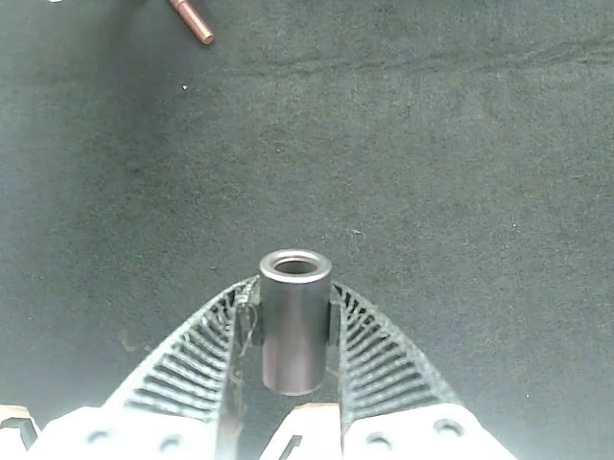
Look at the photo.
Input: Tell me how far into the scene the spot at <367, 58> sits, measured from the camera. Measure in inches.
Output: approx. 11.3 in
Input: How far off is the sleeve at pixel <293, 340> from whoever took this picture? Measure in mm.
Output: approx. 123 mm
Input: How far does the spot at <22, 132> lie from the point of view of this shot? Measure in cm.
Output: approx. 30.6 cm
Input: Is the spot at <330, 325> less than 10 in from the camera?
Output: yes
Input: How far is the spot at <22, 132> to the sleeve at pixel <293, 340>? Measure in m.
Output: approx. 0.284 m
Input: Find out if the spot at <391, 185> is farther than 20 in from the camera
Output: no
